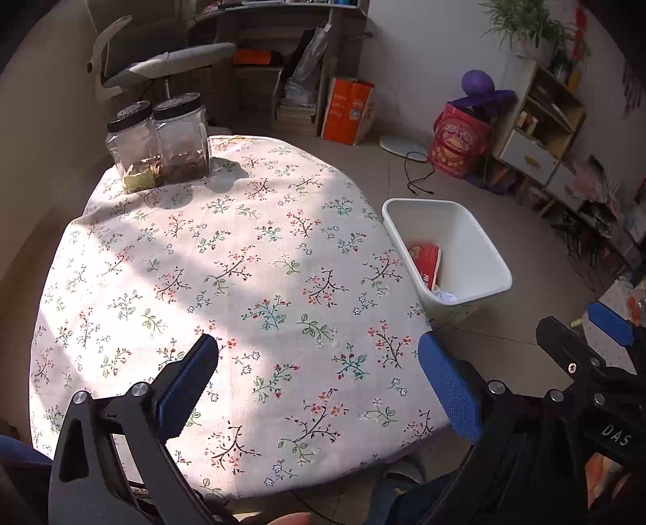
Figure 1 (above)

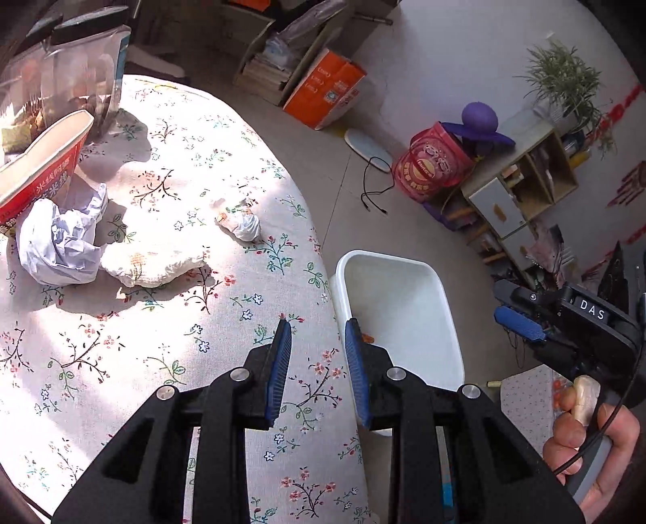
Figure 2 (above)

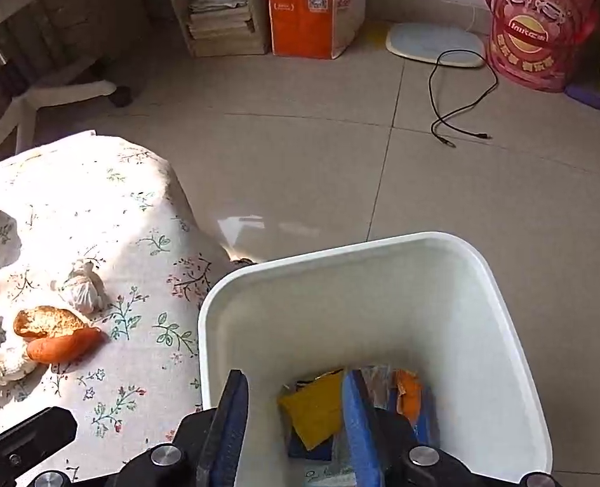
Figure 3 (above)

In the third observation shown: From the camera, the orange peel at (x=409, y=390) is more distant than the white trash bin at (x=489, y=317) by 0.154 m.
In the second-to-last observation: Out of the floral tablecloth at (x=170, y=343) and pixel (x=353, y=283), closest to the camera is the floral tablecloth at (x=170, y=343).
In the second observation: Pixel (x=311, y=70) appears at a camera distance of 0.733 m.
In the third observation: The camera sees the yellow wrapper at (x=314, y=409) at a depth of 0.431 m.
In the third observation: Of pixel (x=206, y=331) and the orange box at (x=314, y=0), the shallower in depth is pixel (x=206, y=331).
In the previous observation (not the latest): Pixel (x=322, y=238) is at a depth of 0.669 m.
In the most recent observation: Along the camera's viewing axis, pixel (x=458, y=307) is 0.318 m out.
